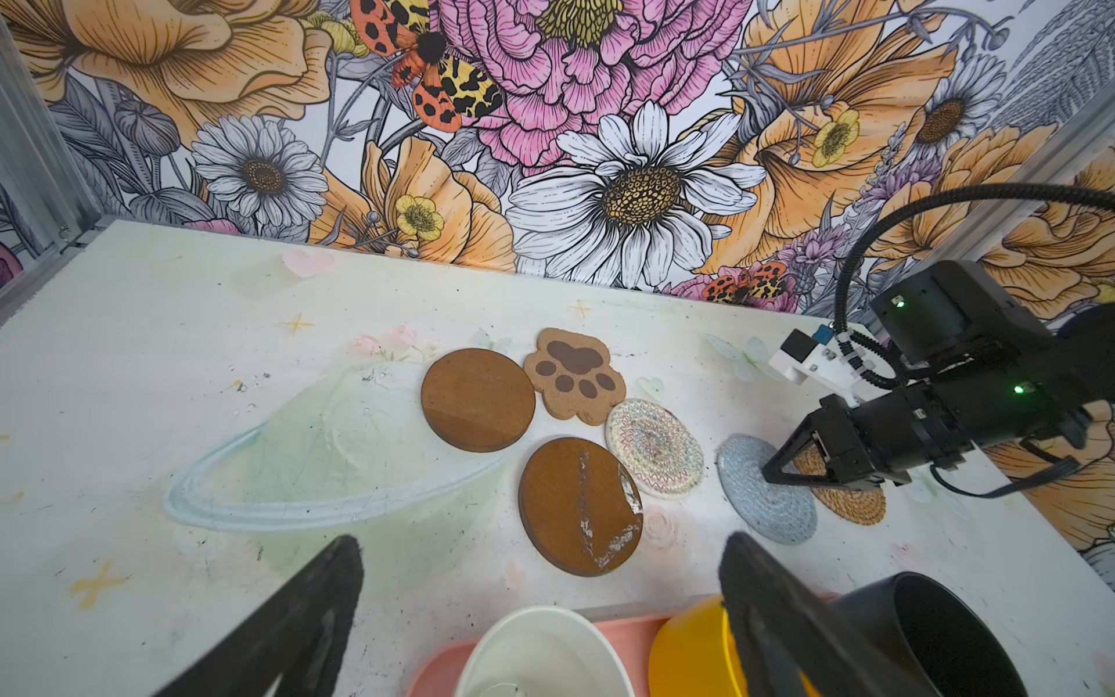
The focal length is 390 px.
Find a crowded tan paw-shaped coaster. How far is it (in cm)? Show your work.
Location: (575, 378)
Edge pixels: (549, 328), (600, 424)
Size in pixels = √((600 - 549)² + (424 - 328)²) = 109 px
Physical size ≈ 12.7 cm
Distance = focal length · physical size / size in pixels = 390 · 12.7 / 109 = 45.4 cm
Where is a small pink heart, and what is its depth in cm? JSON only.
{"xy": [308, 265], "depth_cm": 44.8}
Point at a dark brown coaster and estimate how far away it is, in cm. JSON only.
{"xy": [578, 495], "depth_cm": 33.7}
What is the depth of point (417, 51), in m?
0.38
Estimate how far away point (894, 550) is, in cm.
40.2
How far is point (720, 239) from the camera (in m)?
0.59
